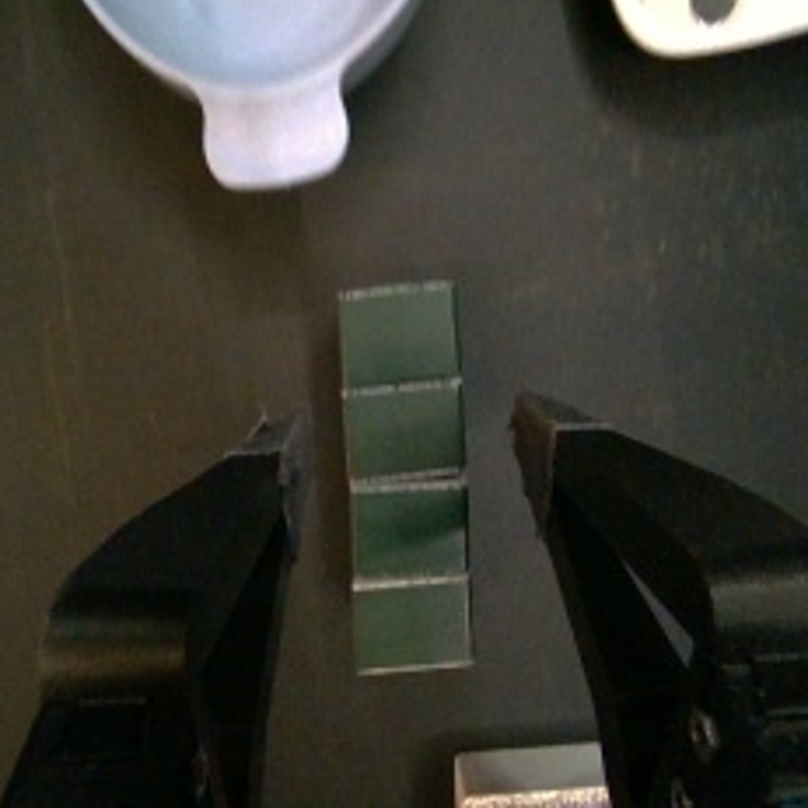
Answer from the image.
> what length is the green block at 393,334
(Unit: mm) Return JSON.
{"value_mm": 28}
> how far away is the green block at 393,334 from the camera in this shot
(Unit: mm) Return JSON.
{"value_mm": 143}
